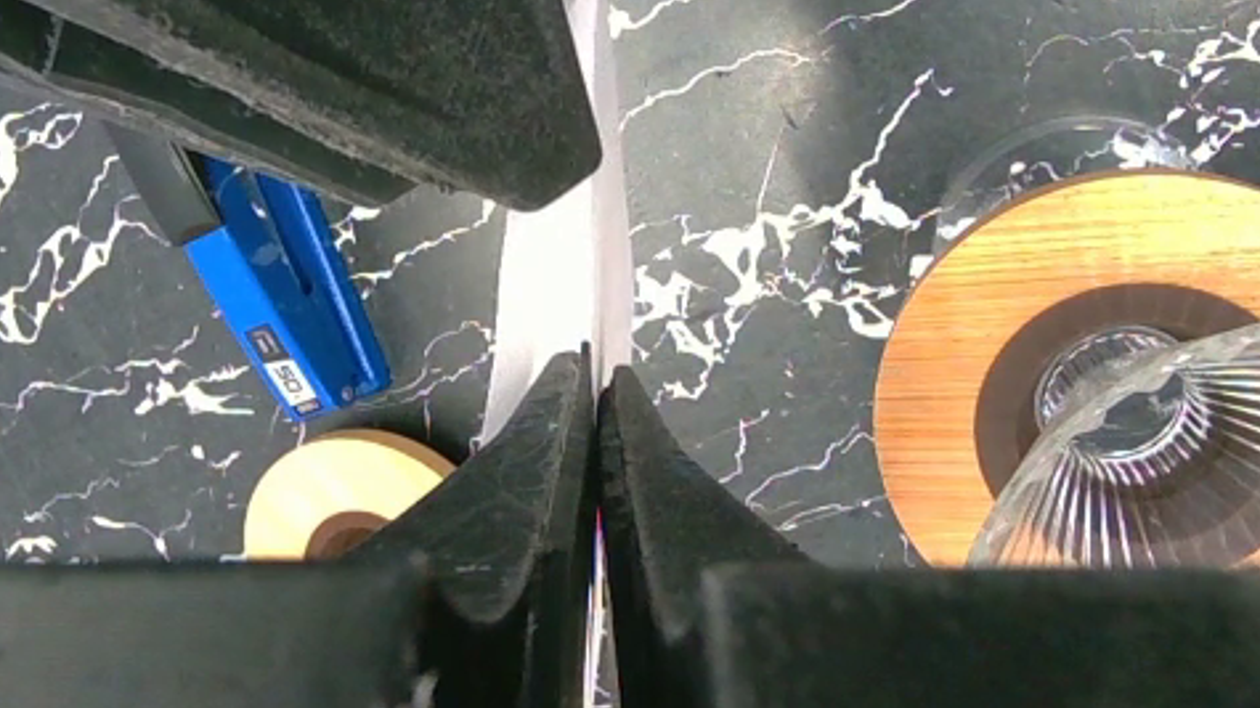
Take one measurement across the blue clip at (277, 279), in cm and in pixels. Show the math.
Actual size: about 5.3 cm
Endpoints: (215, 305), (342, 252)
Size in pixels = sqrt((342 - 215)^2 + (305 - 252)^2) = 138 px
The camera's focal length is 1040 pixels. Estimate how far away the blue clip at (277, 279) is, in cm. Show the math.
Depth = focal length * actual size / size in pixels = 1040 * 5.3 / 138 = 39.9 cm
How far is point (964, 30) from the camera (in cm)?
32.5
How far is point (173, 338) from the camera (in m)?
0.454
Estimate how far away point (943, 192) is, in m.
0.338
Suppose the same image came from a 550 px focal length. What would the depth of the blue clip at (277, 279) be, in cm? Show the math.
Depth = focal length * actual size / size in pixels = 550 * 5.3 / 138 = 21.1 cm
